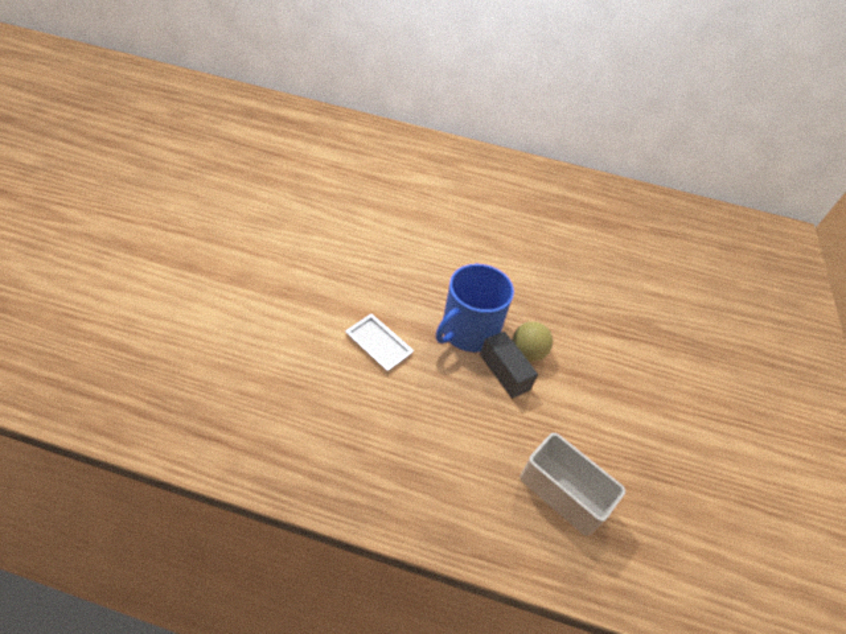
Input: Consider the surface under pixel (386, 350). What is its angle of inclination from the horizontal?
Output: Approximately 1°.
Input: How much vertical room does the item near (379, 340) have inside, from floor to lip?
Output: Approximately 0.008 m.
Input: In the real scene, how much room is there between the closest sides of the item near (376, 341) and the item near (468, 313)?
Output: Approximately 0.037 m.
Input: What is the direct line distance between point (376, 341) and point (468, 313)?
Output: Approximately 0.143 m.
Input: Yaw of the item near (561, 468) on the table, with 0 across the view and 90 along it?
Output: Approximately 43°.
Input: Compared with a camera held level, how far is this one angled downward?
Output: Approximately 50°.
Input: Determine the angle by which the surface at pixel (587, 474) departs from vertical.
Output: Approximately 0°.
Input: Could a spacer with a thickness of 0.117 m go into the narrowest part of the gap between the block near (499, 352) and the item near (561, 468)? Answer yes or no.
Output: No.
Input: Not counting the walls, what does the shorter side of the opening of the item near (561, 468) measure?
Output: Approximately 0.049 m.
